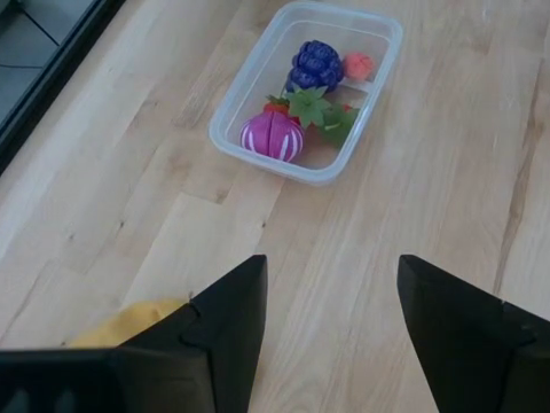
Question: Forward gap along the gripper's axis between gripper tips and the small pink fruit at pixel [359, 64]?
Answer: 27 cm.

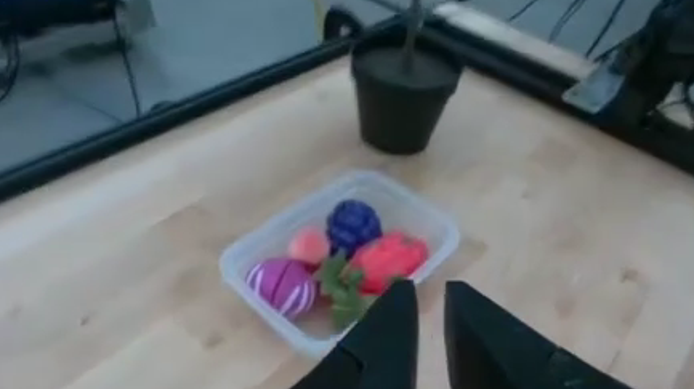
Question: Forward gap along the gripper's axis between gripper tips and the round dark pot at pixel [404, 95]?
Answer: 43 cm.

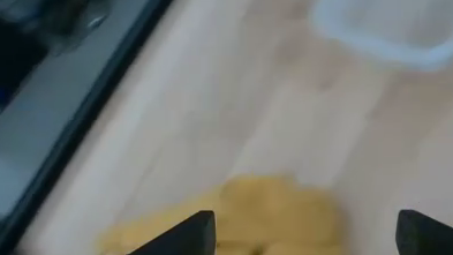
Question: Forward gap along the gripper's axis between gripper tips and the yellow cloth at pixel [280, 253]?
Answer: 12 cm.

